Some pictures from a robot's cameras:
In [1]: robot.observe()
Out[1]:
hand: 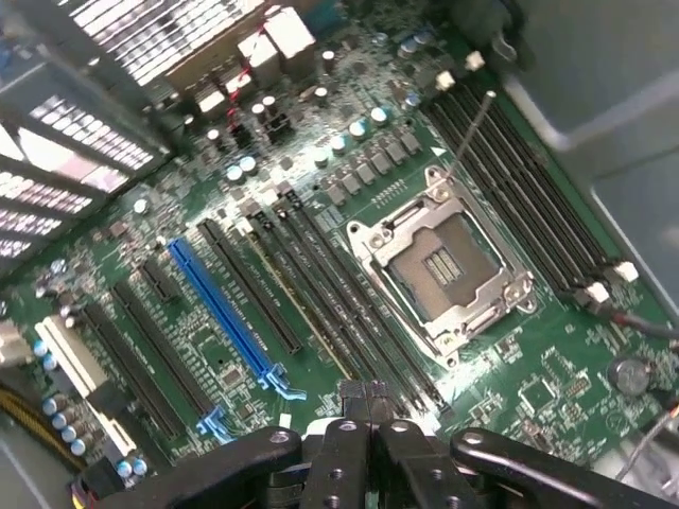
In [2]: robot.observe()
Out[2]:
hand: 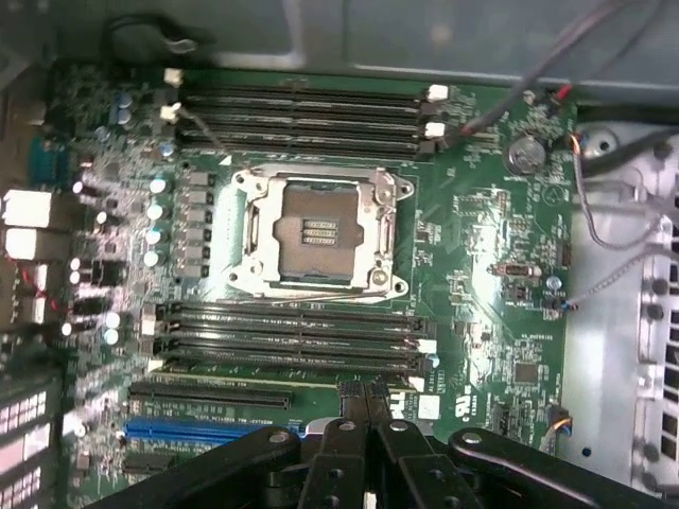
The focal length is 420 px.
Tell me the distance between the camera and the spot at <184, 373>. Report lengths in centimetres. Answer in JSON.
{"estimate_cm": 23.8}
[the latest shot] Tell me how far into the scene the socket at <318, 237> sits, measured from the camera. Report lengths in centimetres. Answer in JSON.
{"estimate_cm": 23.7}
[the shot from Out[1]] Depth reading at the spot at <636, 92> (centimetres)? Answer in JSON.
{"estimate_cm": 17.7}
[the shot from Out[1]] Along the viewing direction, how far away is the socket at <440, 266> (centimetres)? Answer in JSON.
{"estimate_cm": 24.0}
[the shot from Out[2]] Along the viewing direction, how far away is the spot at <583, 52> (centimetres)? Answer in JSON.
{"estimate_cm": 20.2}
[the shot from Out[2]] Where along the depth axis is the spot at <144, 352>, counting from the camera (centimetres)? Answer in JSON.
{"estimate_cm": 22.4}
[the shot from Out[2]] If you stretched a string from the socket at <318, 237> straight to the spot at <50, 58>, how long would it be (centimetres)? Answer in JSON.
{"estimate_cm": 18.5}
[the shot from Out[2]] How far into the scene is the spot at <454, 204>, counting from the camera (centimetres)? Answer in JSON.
{"estimate_cm": 23.8}
